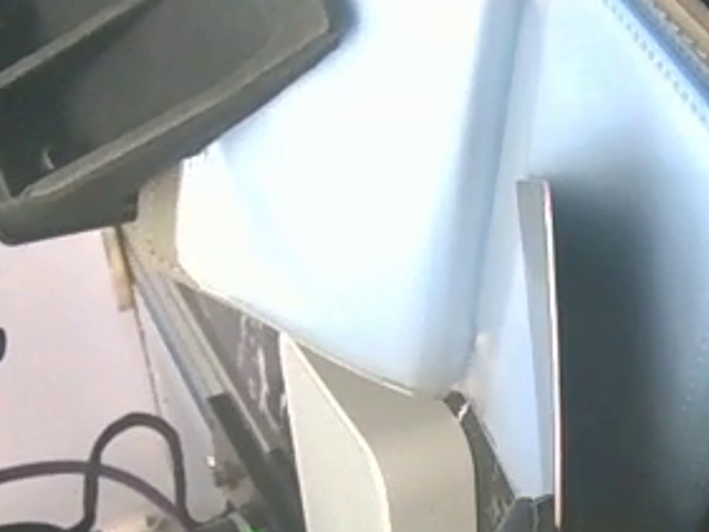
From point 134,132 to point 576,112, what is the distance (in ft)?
0.289

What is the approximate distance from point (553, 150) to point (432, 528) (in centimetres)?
11.9

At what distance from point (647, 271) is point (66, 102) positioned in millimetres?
123

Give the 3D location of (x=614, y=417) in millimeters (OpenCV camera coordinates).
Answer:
(36, 21, 148)

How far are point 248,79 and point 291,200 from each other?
2.2 cm

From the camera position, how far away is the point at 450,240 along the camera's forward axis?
0.177 m

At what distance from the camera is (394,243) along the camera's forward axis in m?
0.185

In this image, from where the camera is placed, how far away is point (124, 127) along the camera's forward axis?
0.210 meters

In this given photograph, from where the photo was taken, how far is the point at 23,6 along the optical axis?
0.221 meters

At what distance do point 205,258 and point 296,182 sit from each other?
0.031 metres

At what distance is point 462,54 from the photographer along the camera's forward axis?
16.2 cm

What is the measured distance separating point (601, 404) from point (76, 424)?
0.685 meters

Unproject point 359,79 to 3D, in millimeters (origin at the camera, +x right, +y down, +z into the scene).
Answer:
(2, -29, 178)

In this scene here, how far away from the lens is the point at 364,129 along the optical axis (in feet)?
0.594

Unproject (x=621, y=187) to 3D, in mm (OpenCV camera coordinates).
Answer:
(35, -10, 141)

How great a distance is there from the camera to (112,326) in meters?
0.774

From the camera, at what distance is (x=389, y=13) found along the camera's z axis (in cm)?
17.0

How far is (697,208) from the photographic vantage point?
126 millimetres
